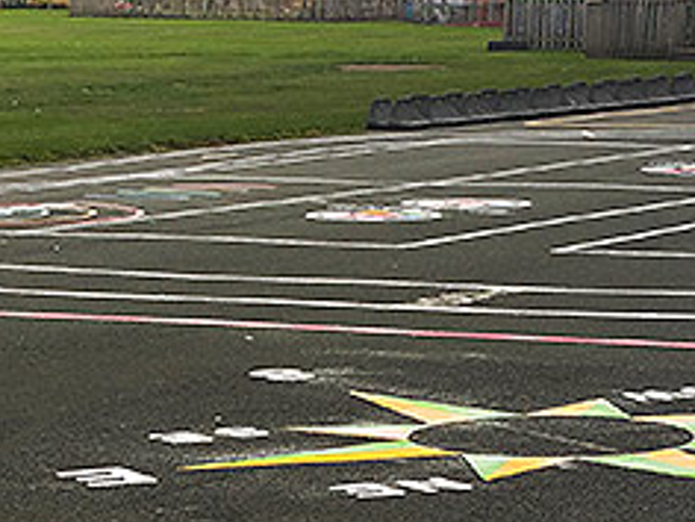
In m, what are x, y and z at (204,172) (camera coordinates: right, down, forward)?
(-1.69, -1.04, 25.39)

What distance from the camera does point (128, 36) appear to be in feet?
228

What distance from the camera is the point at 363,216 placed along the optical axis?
20327mm

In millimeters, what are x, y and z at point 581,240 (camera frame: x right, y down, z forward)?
(1955, -175, 18638)

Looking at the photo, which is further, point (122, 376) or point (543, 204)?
point (543, 204)

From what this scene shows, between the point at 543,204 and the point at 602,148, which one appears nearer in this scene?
the point at 543,204

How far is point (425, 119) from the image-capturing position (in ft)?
111

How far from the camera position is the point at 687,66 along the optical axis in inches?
2129

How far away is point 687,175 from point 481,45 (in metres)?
44.1

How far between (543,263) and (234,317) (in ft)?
12.7

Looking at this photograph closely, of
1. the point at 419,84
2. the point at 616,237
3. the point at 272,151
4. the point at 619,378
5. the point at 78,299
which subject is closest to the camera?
the point at 619,378

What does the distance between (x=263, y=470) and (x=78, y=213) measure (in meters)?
11.1

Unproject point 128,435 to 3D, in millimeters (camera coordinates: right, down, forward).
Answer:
(-1019, 804, 9990)

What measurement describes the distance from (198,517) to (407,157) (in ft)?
63.6

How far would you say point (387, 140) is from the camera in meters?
31.0

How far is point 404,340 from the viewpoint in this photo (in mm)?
13010

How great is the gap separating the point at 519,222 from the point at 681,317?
5.89 meters

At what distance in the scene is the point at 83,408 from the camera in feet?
34.7

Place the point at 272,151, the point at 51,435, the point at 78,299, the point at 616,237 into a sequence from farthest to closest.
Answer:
the point at 272,151 → the point at 616,237 → the point at 78,299 → the point at 51,435

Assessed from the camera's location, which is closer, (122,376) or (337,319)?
(122,376)

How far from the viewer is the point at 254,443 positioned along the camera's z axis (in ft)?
32.5

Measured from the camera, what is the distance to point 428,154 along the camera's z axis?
92.8ft

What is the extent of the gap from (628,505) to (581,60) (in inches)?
1878
